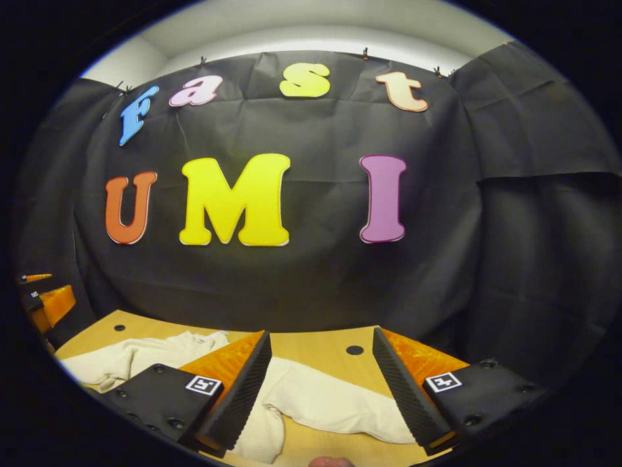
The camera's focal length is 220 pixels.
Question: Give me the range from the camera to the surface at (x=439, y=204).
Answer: The camera is 24.2 in from the surface at (x=439, y=204).

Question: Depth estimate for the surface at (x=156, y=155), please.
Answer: About 22.1 in.

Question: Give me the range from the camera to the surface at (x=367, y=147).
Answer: 24.1 in.

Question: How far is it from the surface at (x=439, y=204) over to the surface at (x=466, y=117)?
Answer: Around 21.0 in, point to point.

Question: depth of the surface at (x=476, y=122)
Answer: Estimated at 21.5 in.

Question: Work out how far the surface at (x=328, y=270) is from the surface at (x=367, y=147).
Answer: About 18.2 in apart.

